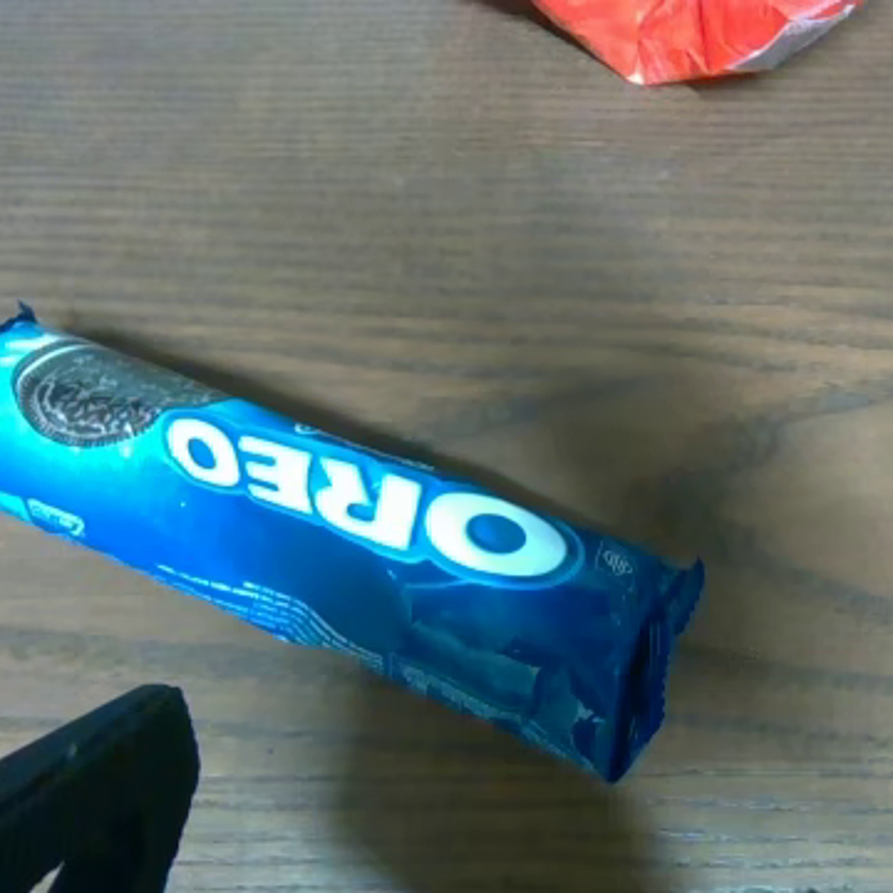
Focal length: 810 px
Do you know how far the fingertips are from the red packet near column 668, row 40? 8.4 inches
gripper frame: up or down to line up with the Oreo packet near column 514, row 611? Down
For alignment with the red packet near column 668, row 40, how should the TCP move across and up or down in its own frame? Right 1.3 inches, up 3.0 inches
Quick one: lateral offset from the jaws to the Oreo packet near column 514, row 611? Left 0.3 inches
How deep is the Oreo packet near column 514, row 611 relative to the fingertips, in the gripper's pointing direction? 2.2 inches
